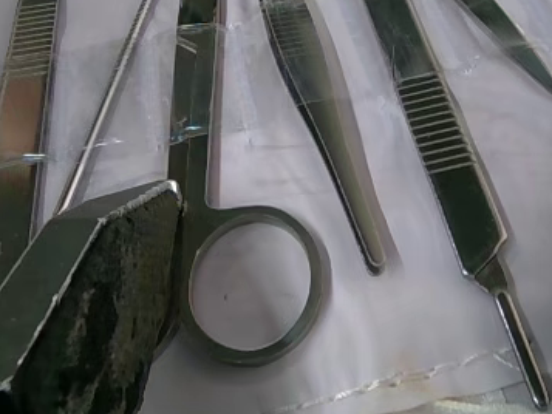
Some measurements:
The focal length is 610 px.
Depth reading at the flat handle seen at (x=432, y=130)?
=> approx. 10.9 centimetres
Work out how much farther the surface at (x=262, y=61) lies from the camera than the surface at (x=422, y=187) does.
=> approx. 2.1 centimetres
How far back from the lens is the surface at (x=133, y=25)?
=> approx. 13.5 centimetres
